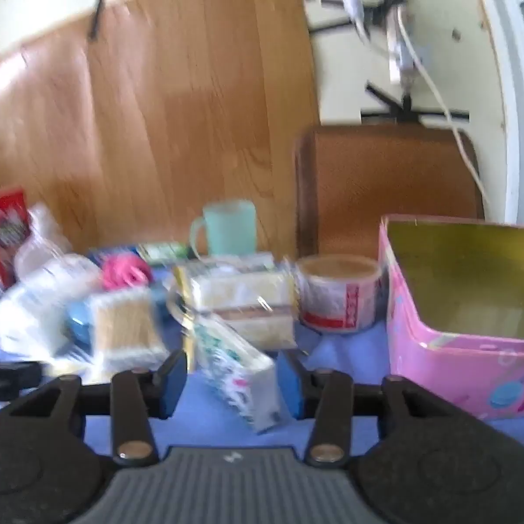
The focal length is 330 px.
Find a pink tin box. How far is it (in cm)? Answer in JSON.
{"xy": [487, 309], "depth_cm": 28.2}
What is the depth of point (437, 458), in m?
0.05
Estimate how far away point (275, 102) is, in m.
0.49
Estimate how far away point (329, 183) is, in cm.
50.1
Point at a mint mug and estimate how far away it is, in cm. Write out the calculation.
Position in the image: (227, 221)
Endpoints: (190, 229), (255, 226)
Size in the image = sqrt((255 - 190)^2 + (229 - 226)^2) = 65 px
Real size ≈ 9.9 cm
Distance from the camera = focal length * real size / size in the image = 330 * 9.9 / 65 = 50.3 cm
